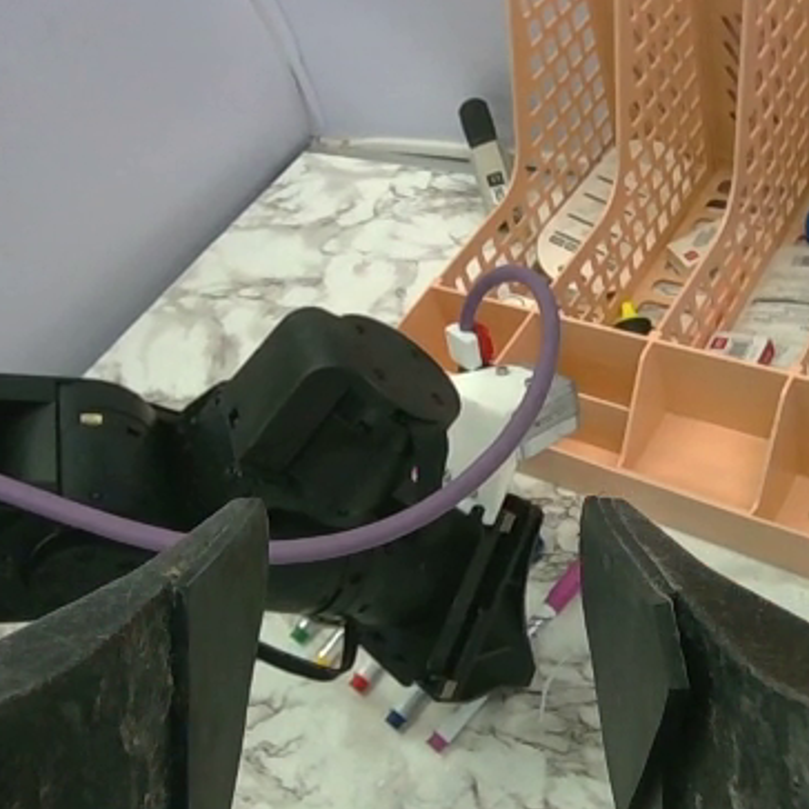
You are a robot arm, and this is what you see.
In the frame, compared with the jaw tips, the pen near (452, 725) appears lower.
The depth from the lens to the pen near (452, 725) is 47 centimetres.
